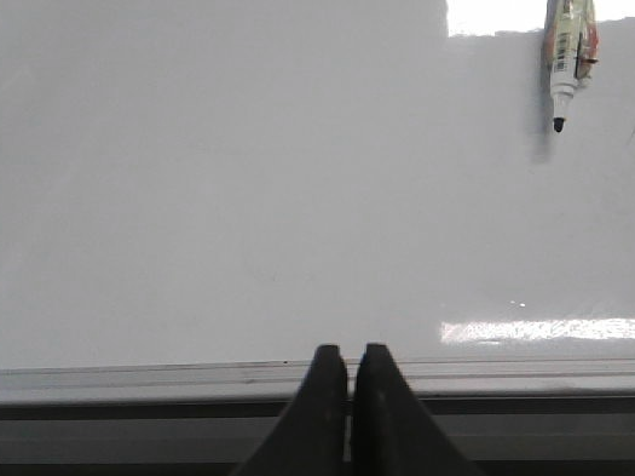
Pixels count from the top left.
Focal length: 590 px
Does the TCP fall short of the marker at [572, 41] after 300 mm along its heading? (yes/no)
No
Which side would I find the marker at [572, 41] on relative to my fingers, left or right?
Right
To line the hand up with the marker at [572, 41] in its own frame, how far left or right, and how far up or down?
128 mm right / 46 mm up
